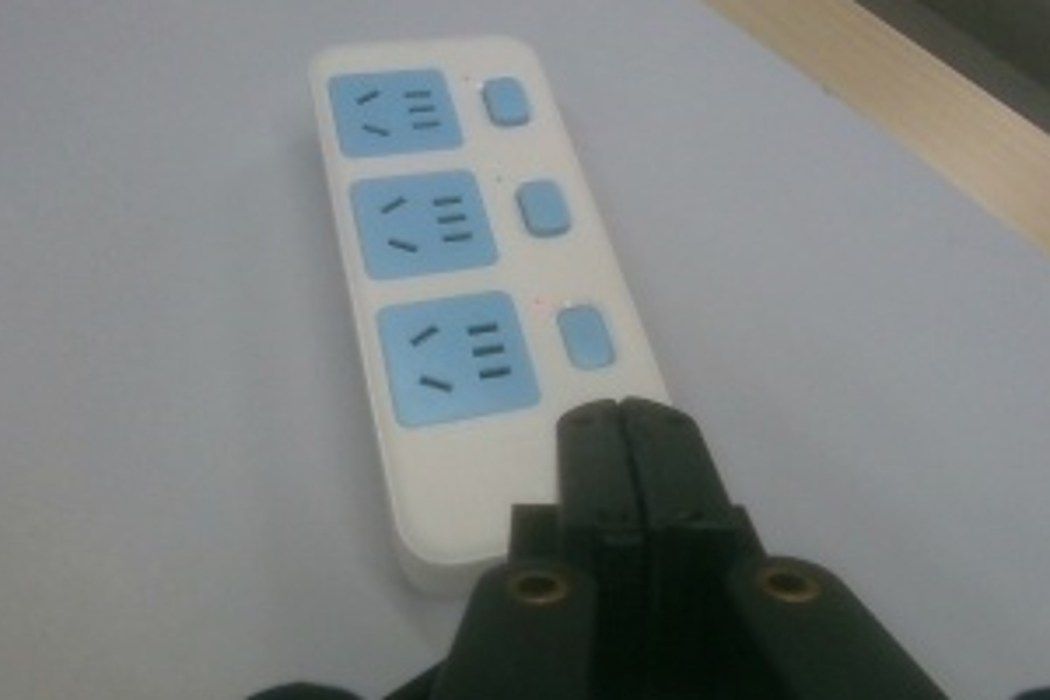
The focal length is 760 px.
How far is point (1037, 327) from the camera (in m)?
0.257
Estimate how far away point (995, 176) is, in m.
0.322
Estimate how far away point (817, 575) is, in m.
0.074
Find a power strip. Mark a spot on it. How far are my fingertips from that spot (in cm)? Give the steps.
Where the fingertips would meet: at (611, 457), depth ≈ 11.2 cm
Power strip: at (495, 309), depth ≈ 19.2 cm
Ahead = object depth − fingertip depth = 19.2 − 11.2 = 8.0 cm
Right of the fingertips ≈ -2.3 cm
Down from the fingertips ≈ -3.2 cm
Straight-line distance = √(ahead² + right² + down²) = √(8.0² + (-2.3)² + (-3.2)²) = 8.9 cm
